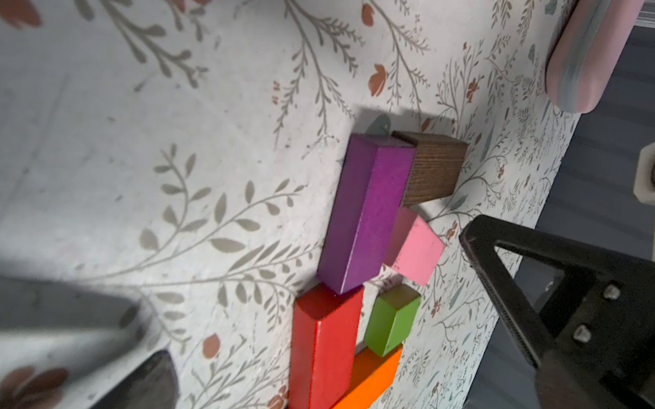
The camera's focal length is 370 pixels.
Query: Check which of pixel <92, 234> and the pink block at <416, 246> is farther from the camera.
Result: The pink block at <416, 246>
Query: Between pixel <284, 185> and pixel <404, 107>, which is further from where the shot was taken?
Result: Pixel <404, 107>
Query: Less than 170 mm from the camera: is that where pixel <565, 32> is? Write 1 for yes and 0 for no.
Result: 0
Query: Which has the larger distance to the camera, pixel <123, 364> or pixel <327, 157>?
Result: Pixel <327, 157>
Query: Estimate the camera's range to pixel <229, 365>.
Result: 137 mm
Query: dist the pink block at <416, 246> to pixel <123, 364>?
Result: 127 mm
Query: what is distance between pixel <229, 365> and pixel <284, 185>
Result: 63 mm
